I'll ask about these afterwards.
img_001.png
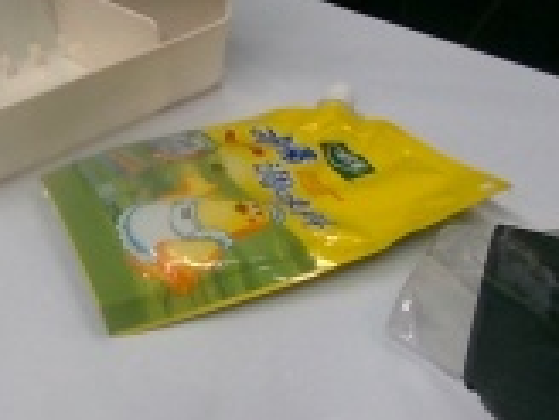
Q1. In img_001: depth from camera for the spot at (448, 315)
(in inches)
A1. Roughly 12.3 inches from the viewpoint.

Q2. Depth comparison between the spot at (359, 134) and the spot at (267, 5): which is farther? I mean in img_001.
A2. The spot at (267, 5) lies farther out.

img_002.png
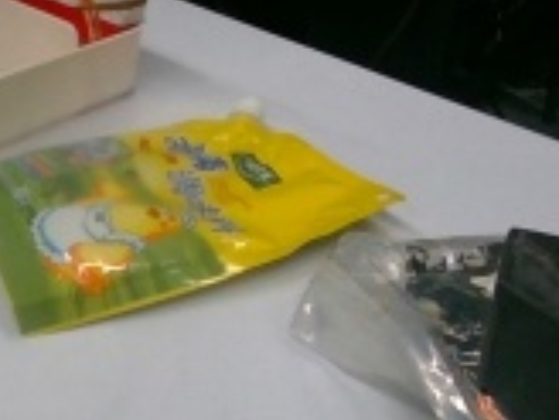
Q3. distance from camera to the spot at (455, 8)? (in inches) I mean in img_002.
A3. That's 64.8 inches.

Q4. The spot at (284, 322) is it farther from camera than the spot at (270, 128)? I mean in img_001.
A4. no

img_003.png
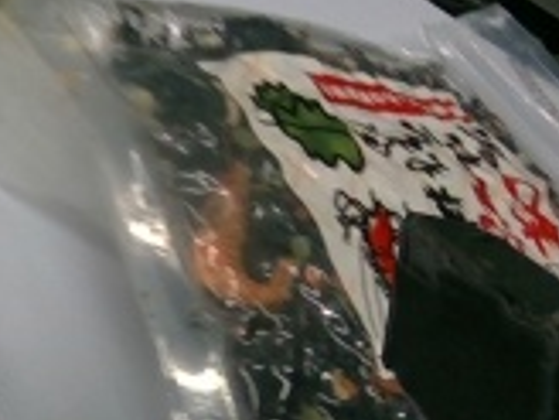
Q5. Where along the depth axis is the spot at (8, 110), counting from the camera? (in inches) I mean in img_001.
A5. The spot at (8, 110) sits about 15.2 inches away.

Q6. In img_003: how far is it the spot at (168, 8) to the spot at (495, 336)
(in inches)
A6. Somewhere around 6.5 inches.

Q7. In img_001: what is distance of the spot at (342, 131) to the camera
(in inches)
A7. 17.4 inches or so.

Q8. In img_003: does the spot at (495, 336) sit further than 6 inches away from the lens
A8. no

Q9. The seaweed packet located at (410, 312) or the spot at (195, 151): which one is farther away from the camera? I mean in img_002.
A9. The spot at (195, 151) is deeper.

